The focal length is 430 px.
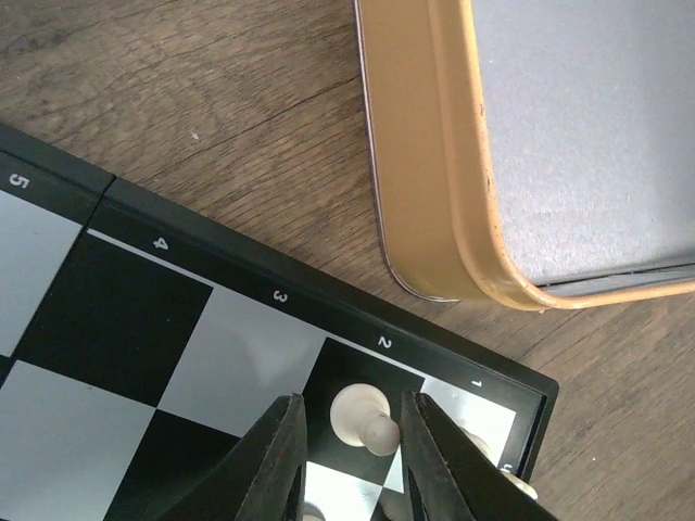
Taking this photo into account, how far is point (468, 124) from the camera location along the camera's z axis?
0.274 feet

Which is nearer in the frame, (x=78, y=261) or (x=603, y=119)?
(x=78, y=261)

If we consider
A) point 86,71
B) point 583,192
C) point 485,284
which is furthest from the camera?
point 583,192

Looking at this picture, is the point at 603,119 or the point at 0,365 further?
the point at 603,119

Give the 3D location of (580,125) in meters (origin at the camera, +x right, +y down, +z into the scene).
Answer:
(0.085, -0.051, 0.156)

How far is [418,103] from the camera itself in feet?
0.33

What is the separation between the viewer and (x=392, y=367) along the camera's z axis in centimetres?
11.8

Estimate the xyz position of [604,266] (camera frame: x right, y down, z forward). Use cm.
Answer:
(9.3, 0.1, 15.6)

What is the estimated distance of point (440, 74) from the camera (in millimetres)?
91

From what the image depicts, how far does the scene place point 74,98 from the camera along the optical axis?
113mm

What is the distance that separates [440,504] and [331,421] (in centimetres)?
4.8

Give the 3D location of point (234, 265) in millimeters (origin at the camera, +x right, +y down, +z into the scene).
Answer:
(-30, 0, 107)

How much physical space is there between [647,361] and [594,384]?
0.03m

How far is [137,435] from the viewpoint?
9.9cm

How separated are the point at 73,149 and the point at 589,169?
0.17m

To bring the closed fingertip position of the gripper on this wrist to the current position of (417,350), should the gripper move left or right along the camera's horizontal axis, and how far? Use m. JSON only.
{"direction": "right", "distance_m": 0.018}

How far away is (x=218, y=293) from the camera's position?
106 mm

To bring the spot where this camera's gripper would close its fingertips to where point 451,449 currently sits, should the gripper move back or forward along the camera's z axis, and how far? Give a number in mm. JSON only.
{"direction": "back", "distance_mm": 28}

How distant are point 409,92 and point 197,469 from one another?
0.349ft

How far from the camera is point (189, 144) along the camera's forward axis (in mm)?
121

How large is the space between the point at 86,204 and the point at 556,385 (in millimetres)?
143

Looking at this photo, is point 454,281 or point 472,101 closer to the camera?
point 472,101

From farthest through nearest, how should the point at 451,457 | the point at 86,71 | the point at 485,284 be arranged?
1. the point at 86,71
2. the point at 485,284
3. the point at 451,457

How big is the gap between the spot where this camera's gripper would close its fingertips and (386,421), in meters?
0.01

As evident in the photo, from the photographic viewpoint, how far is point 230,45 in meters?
0.12

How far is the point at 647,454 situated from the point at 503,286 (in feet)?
0.44

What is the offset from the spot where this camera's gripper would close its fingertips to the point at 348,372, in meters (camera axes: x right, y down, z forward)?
(-0.002, -0.006, 0.019)
